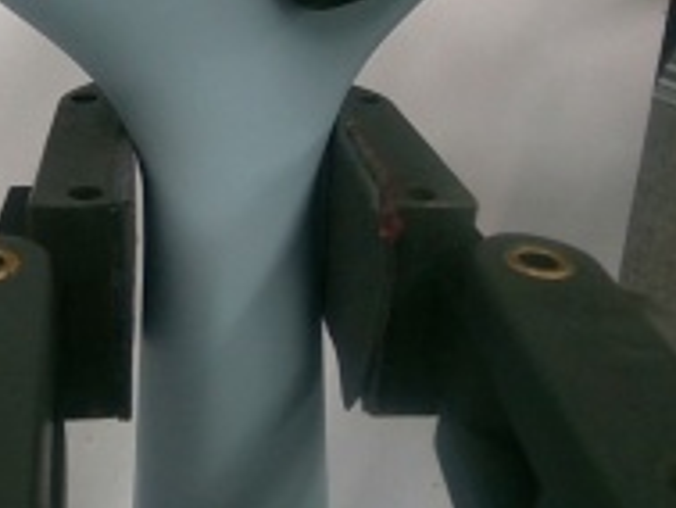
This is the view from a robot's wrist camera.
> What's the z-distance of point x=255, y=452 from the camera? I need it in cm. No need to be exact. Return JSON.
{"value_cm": 10}
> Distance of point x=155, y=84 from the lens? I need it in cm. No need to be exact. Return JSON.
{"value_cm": 8}
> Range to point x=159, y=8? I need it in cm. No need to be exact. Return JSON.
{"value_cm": 8}
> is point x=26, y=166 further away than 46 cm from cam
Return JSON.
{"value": false}
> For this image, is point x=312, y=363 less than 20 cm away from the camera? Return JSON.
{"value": true}
